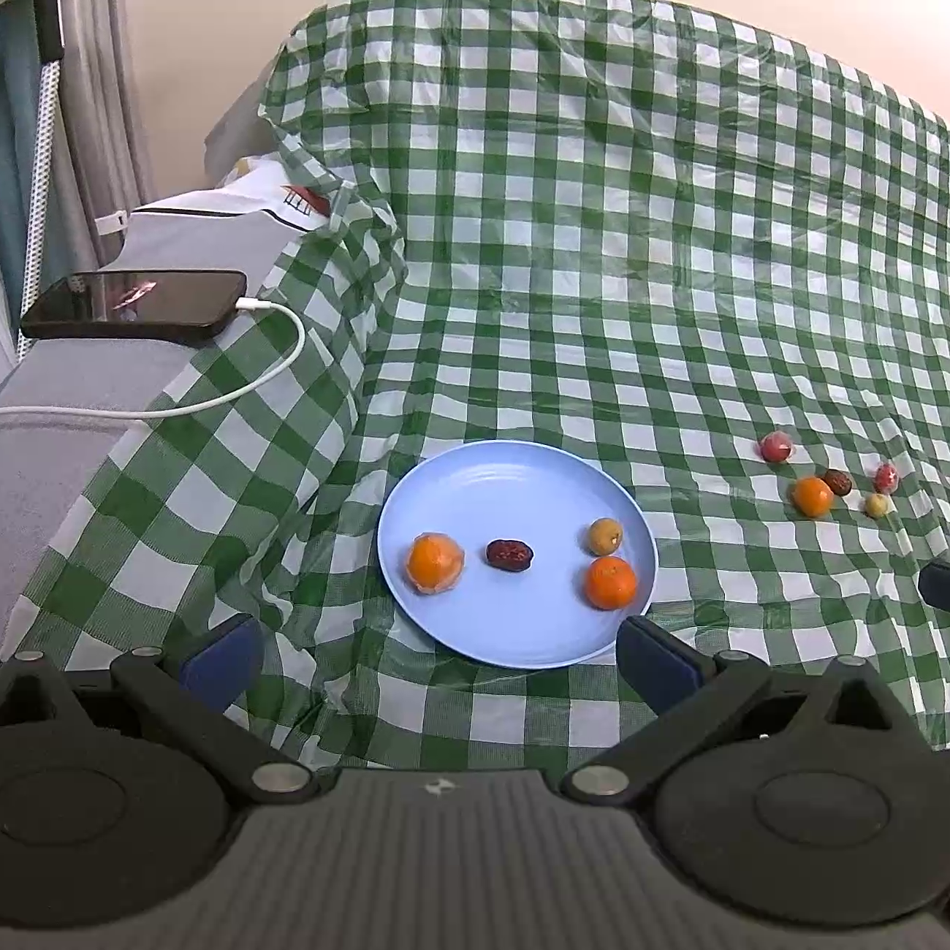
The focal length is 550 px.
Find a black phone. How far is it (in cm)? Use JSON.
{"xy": [135, 304], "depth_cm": 30.7}
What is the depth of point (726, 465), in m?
0.470
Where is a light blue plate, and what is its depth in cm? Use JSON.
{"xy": [504, 483], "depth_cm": 43.2}
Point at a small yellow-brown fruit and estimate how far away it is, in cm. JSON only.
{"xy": [604, 536], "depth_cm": 38.3}
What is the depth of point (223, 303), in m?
0.316
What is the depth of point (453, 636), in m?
0.340
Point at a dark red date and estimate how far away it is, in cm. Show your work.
Position in the image: (509, 554)
Edges: (485, 549), (531, 560)
Span in pixels = √((531 − 485)² + (560 − 549)²) = 47 px
Physical span ≈ 3.3 cm
Depth = focal length × physical span / span in pixels = 550 × 3.3 / 47 = 38.6 cm
